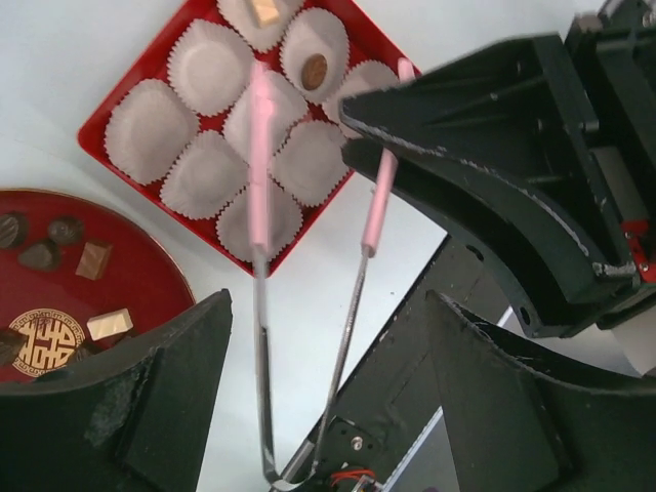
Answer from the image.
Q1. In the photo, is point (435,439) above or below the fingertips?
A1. Point (435,439) appears below the fingertips in the photo.

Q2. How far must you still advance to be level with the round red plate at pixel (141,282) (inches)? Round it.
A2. 6 inches forward.

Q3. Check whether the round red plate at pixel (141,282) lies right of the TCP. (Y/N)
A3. N

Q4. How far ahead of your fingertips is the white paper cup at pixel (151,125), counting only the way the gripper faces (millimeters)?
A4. Roughly 248 millimeters.

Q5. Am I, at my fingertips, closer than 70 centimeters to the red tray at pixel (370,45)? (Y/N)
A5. Y

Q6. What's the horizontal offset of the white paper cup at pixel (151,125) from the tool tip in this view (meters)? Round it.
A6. 0.17 meters left to line up with the white paper cup at pixel (151,125).

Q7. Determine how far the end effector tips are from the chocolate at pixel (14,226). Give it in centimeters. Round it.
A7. Estimated at 35 centimeters.

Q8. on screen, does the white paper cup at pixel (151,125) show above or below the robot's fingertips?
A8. In the picture, the white paper cup at pixel (151,125) is above the robot's fingertips.

